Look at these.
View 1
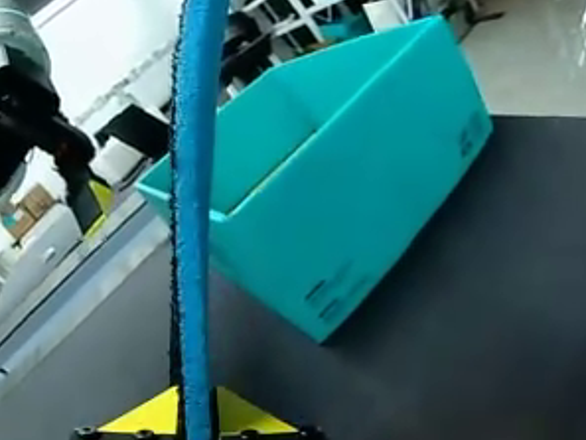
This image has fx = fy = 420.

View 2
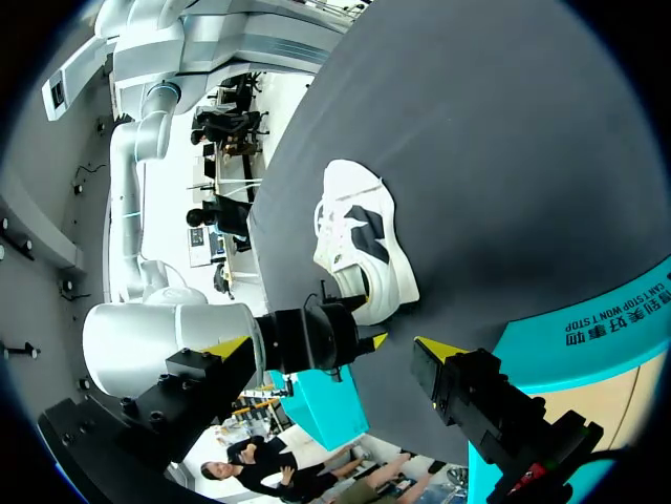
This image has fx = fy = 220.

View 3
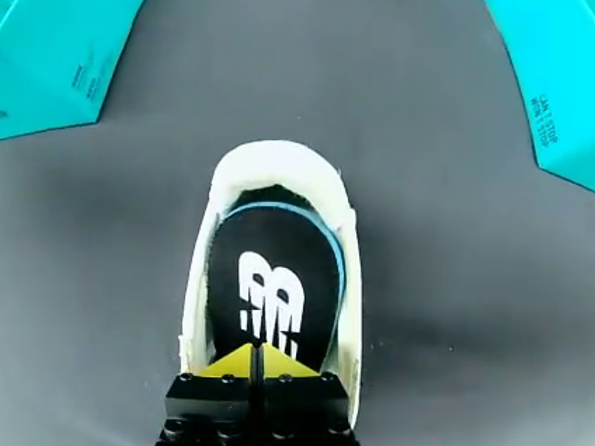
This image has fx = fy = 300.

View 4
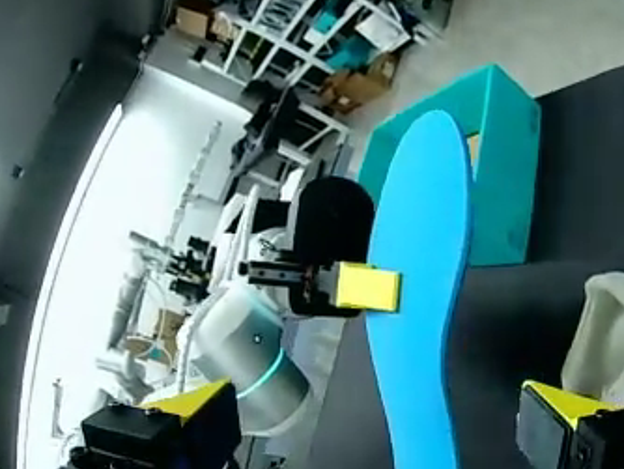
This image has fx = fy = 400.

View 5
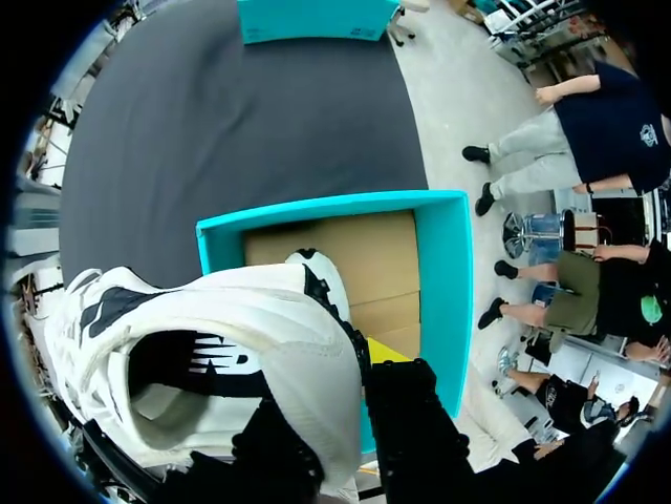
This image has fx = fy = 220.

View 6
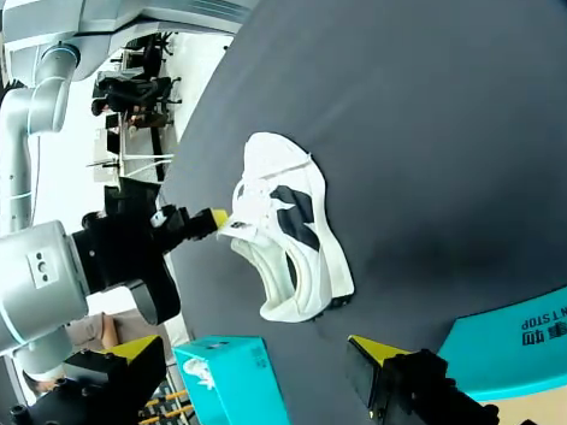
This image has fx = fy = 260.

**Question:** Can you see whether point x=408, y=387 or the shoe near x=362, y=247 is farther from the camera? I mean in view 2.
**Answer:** point x=408, y=387

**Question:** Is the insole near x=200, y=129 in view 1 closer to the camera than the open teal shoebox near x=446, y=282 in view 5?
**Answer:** yep

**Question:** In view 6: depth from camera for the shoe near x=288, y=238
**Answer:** about 30.6 cm

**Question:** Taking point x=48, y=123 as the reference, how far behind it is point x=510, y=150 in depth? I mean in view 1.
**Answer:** about 11.3 cm

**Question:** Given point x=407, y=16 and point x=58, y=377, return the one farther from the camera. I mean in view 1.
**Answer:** point x=407, y=16

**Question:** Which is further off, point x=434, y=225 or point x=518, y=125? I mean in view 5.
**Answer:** point x=518, y=125

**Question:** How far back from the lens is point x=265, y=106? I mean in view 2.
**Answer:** about 292.2 cm

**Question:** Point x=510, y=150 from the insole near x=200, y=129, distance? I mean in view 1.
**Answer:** about 39.1 cm

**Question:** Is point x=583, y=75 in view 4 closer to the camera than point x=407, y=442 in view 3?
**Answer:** nope

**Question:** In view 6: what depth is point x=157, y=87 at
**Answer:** about 290.8 cm

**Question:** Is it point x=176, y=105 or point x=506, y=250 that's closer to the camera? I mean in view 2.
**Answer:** point x=506, y=250

